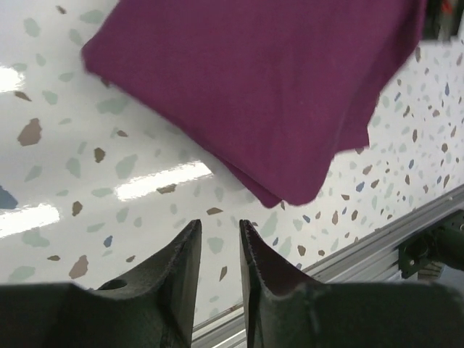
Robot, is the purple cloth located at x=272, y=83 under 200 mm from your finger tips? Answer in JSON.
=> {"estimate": true}
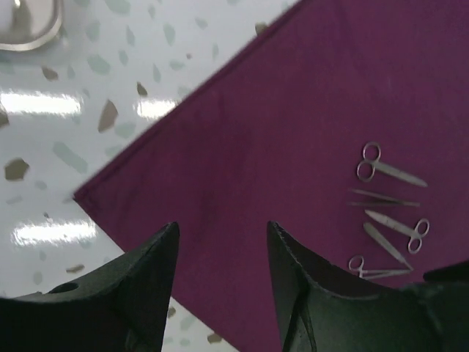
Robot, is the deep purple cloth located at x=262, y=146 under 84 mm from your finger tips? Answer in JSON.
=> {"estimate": false}
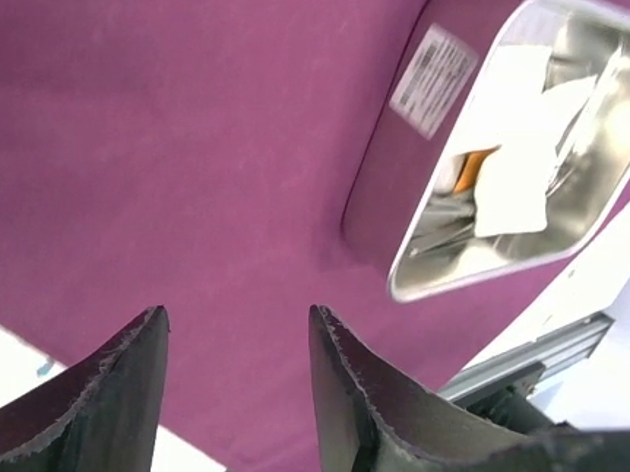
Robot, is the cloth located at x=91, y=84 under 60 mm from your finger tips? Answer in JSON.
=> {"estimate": false}
